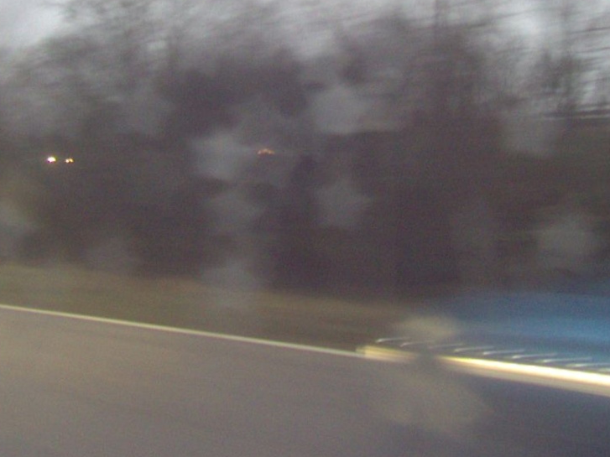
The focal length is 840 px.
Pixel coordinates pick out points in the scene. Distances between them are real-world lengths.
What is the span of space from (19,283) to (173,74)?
5.58m

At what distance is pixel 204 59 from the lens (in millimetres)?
16345

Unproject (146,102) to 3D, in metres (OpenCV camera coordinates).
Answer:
(-3.26, -2.51, 16.95)

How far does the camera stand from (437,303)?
1256 cm

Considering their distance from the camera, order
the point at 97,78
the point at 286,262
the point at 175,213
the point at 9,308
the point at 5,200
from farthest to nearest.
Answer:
the point at 5,200 → the point at 97,78 → the point at 175,213 → the point at 286,262 → the point at 9,308

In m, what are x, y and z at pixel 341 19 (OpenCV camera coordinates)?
(0.76, -4.27, 17.44)

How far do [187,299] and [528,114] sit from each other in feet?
18.9

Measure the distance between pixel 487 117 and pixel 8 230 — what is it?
43.6 feet

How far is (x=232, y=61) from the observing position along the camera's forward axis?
1712cm

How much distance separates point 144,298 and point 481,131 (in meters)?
5.67

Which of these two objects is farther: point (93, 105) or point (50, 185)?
point (50, 185)

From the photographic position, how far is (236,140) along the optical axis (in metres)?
16.1

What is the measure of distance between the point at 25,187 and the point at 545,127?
13821 mm

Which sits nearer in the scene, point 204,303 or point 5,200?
point 204,303

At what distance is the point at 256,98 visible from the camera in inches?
612

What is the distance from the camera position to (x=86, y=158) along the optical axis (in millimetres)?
18863

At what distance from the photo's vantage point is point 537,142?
1246 centimetres

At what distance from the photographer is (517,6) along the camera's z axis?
41.6 feet

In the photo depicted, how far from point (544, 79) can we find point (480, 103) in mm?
2825

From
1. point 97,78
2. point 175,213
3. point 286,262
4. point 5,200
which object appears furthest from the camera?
point 5,200

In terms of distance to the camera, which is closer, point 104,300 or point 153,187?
point 104,300

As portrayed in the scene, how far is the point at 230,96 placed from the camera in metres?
16.0

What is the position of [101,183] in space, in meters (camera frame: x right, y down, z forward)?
(-4.67, -1.00, 18.98)
